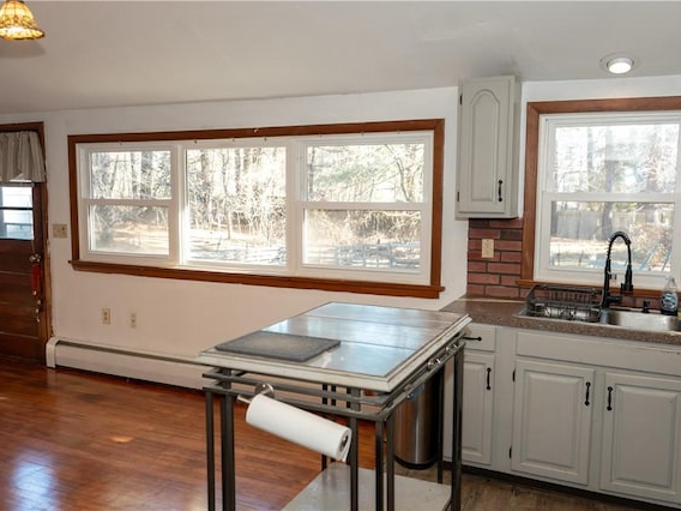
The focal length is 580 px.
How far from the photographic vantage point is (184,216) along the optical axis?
13.9ft

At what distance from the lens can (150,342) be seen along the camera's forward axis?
4.47 m

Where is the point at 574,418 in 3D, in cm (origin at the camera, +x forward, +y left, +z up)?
(265, -108, -75)

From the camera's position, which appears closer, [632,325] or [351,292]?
[632,325]

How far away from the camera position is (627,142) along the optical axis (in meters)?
3.05

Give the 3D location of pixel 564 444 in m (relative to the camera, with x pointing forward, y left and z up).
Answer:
(2.68, -1.04, -0.88)

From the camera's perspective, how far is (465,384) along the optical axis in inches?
113

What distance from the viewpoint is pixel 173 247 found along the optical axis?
4289 millimetres

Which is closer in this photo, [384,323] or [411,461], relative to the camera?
[384,323]

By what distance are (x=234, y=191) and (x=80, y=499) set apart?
213cm

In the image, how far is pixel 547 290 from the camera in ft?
10.2

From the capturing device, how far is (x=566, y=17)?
2.47 meters

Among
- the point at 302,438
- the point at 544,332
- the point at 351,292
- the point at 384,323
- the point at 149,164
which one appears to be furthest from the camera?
the point at 149,164

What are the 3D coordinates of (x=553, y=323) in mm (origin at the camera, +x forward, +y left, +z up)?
(2658, -979, -312)

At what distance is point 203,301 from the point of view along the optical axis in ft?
13.8

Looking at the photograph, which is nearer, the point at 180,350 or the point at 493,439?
the point at 493,439

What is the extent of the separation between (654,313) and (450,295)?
1.09 meters

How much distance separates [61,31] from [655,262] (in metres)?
3.38

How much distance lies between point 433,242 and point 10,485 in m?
2.57

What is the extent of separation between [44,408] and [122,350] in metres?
0.74

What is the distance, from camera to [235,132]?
395cm

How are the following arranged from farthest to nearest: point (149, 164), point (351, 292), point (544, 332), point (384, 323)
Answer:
point (149, 164) → point (351, 292) → point (544, 332) → point (384, 323)

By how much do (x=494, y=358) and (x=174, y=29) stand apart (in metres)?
2.30
